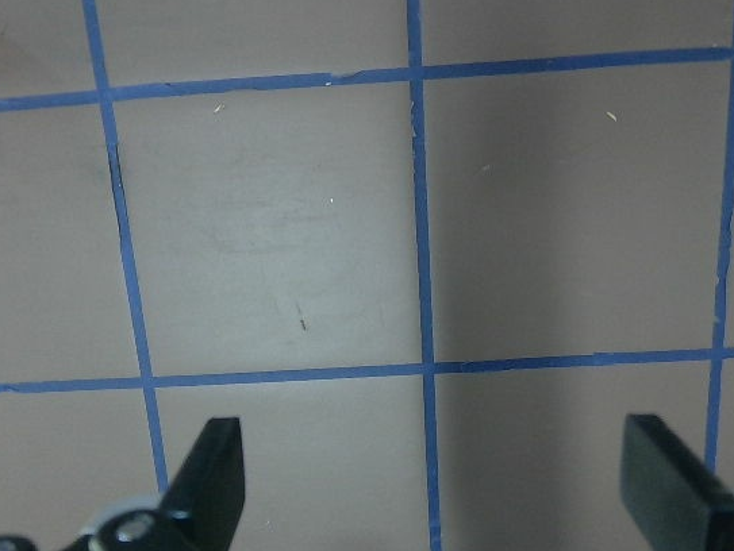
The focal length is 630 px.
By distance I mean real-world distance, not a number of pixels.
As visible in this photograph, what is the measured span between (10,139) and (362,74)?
28.2 cm

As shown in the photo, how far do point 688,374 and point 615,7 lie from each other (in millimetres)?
301

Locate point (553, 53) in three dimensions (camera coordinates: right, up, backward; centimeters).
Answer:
(13.9, 16.6, -46.5)

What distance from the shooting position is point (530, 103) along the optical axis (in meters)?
0.475

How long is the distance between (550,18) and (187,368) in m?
0.403

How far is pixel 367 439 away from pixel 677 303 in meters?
0.284

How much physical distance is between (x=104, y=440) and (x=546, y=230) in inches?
16.58

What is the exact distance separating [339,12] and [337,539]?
1.473 ft

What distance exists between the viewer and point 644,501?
0.129 metres

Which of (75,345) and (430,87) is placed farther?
(75,345)

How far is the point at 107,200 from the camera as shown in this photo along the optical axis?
0.511 meters

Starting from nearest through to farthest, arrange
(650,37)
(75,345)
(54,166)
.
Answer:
1. (650,37)
2. (54,166)
3. (75,345)

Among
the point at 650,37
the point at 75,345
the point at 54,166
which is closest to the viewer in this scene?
the point at 650,37

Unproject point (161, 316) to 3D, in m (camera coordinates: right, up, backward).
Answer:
(-0.171, -0.034, -0.533)

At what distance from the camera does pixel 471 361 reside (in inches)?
20.85

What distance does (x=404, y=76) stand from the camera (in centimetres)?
47.5

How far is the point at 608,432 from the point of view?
1.770 feet

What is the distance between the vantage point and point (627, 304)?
0.510 m

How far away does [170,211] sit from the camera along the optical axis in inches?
20.11

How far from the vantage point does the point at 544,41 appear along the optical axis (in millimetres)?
464

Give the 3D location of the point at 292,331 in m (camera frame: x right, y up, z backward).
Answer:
(-0.062, -0.047, -0.531)

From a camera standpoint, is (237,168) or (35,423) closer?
(237,168)

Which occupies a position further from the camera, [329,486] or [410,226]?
[329,486]
